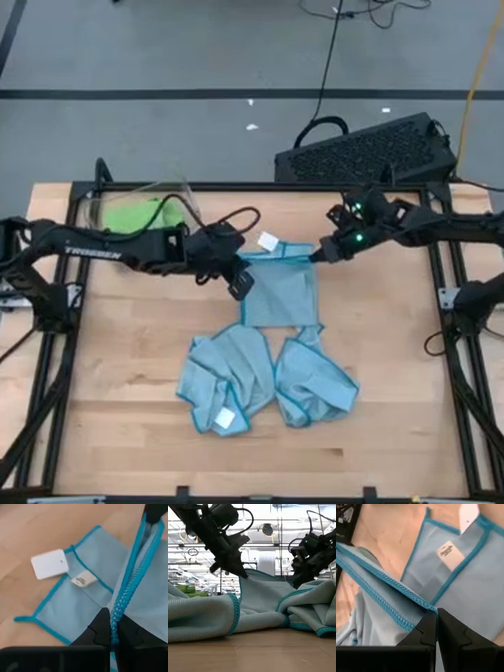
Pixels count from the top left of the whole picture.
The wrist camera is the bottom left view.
1. Of the two, the point at (49,639) and the point at (77,514), which one is farther back?
a: the point at (49,639) b: the point at (77,514)
b
2. What's the camera depth reading for the small white card at (49,564)?
a: 439 millimeters b: 243 millimeters
b
3. What's the distance to the point at (76,569) from the camera position?
a: 245 millimeters b: 124 millimeters c: 962 millimeters d: 486 millimeters
a
4. Can you tell me which is farther away, the point at (75,549) or the point at (26,606)?
a: the point at (26,606) b: the point at (75,549)
b
5. Tell me how far into the scene the point at (99,562) sits, measured from the camera.
a: 256 millimeters b: 133 millimeters c: 70 millimeters d: 36 millimeters
a
